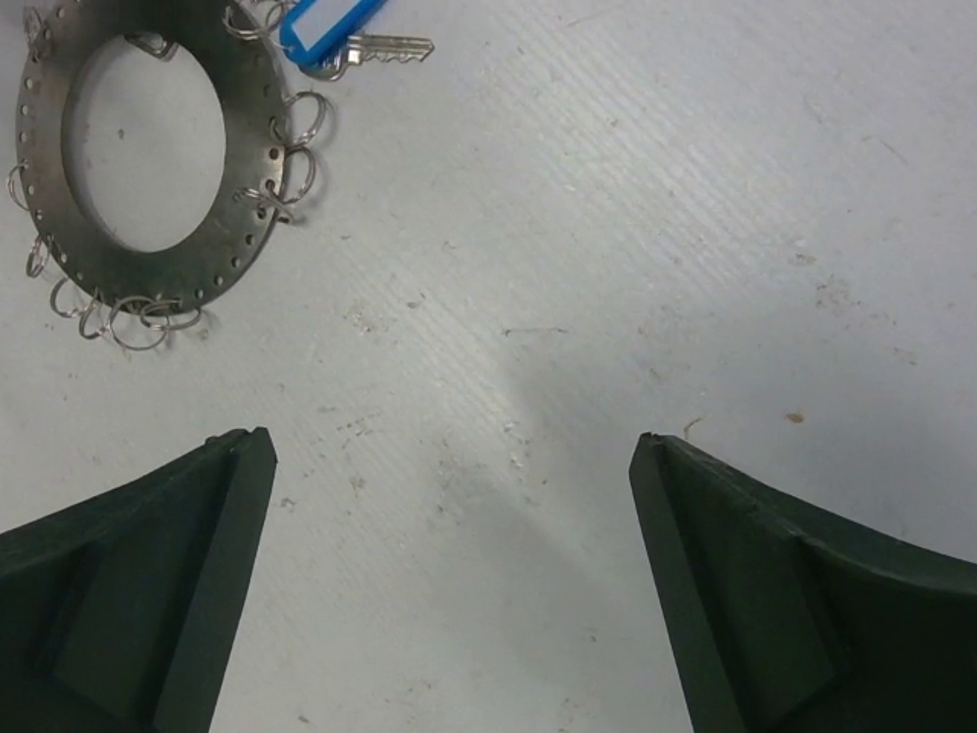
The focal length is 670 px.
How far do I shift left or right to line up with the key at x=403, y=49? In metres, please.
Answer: Left: 0.018 metres.
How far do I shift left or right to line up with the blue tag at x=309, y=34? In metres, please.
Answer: Left: 0.053 metres.
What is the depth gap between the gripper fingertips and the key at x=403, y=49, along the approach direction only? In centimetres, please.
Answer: Around 14.9 centimetres.
